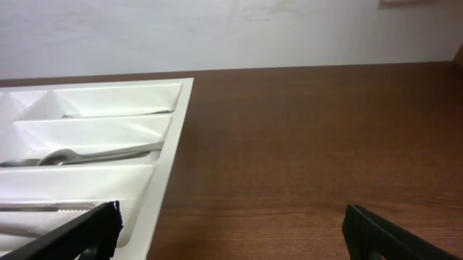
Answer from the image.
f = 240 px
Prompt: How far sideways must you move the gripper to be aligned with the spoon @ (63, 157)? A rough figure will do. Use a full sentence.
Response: Centering the tool tip on the spoon @ (63, 157) calls for a sideways translation of 248 mm left.

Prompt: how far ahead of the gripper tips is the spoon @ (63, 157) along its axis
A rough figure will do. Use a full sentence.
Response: Projected onto the approach axis, the distance from the fingertips to the spoon @ (63, 157) comes to 223 mm.

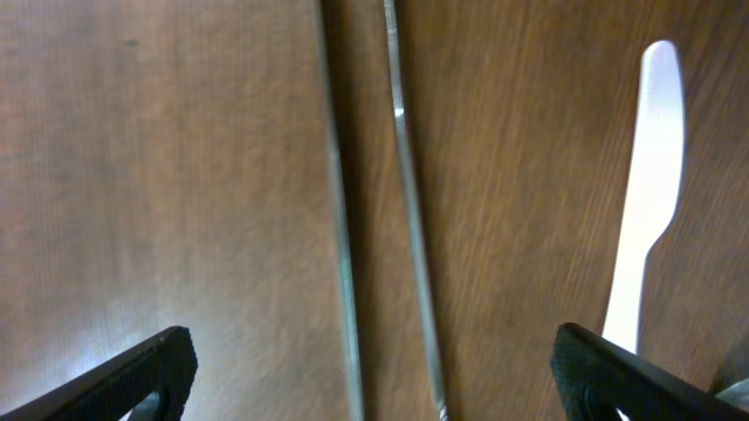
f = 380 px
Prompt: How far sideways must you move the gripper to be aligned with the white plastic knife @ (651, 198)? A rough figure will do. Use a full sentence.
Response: Centering the tool tip on the white plastic knife @ (651, 198) calls for a sideways translation of 116 mm right.

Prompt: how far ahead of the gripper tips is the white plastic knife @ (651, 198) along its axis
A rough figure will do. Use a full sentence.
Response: Projected onto the approach axis, the distance from the fingertips to the white plastic knife @ (651, 198) comes to 73 mm.

